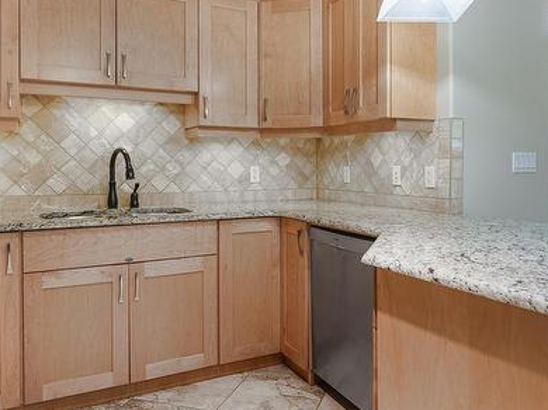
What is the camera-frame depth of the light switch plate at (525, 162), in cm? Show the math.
Opposite edges: (511, 162), (536, 162)
Real size across the view ≈ 13.9 cm
Size in the image = 536 − 511 = 25 px
Focal length ≈ 480 px
Depth = focal length × real size ÷ size in the image = 480 × 13.9 ÷ 25 = 266.9 cm
